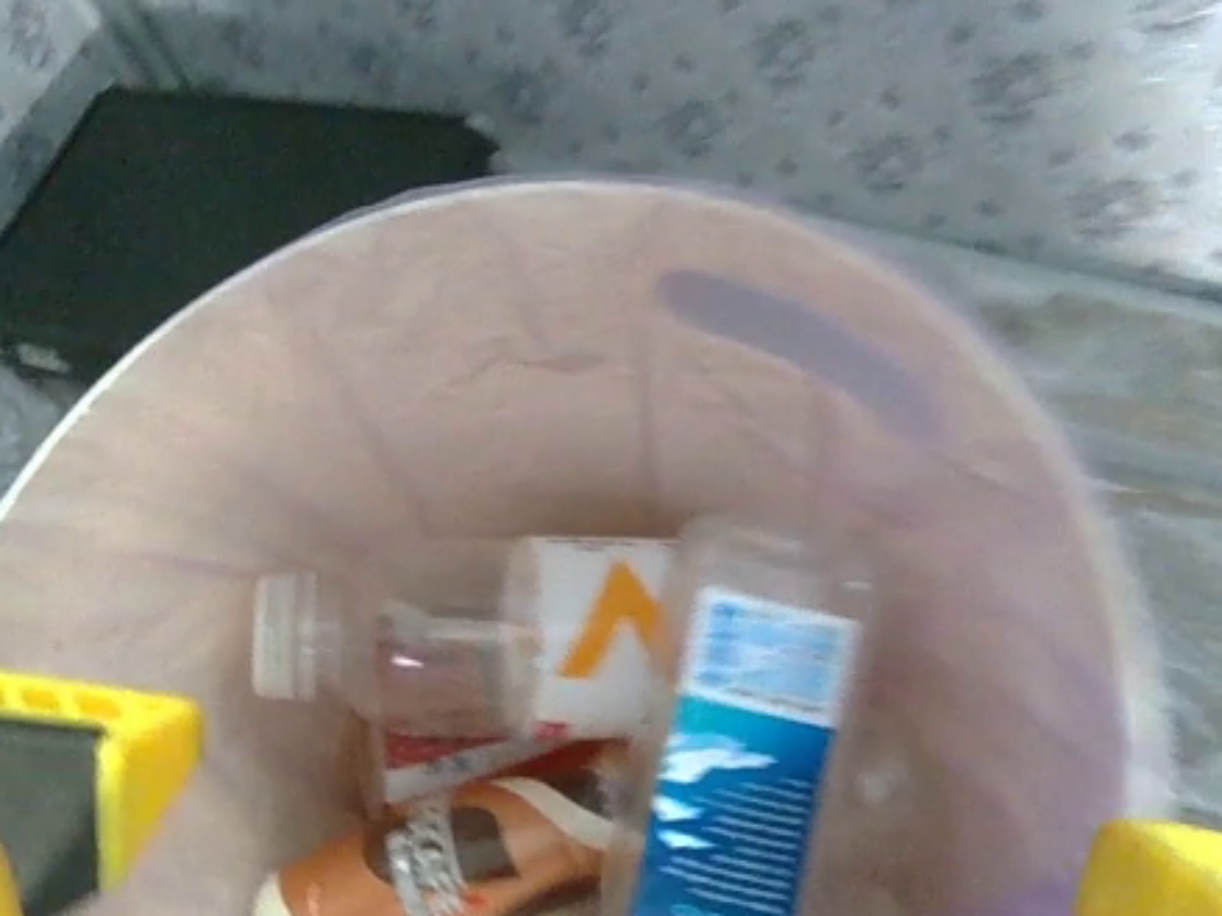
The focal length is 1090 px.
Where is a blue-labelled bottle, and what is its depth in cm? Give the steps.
Position in the image: (766, 608)
Edges: (623, 813), (815, 850)
Size in pixels = sqrt((815 - 623)^2 + (850 - 813)^2) = 196 px
Real size ≈ 5.0 cm
Depth = focal length * real size / size in pixels = 1090 * 5.0 / 196 = 27.8 cm
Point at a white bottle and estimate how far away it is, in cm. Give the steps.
Position in the image: (519, 636)
Edges: (462, 541), (462, 736)
Size in pixels = 736 - 541 = 195 px
Real size ≈ 6.2 cm
Depth = focal length * real size / size in pixels = 1090 * 6.2 / 195 = 34.7 cm
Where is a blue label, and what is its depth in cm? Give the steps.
Position in the image: (766, 664)
Edges: (660, 760), (818, 795)
Size in pixels = sqrt((818 - 660)^2 + (795 - 760)^2) = 162 px
Real size ≈ 4.1 cm
Depth = focal length * real size / size in pixels = 1090 * 4.1 / 162 = 27.6 cm
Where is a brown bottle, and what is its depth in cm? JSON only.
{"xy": [463, 883], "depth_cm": 33.0}
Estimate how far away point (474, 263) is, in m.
0.30
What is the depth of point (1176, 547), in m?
0.50
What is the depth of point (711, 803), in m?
0.27
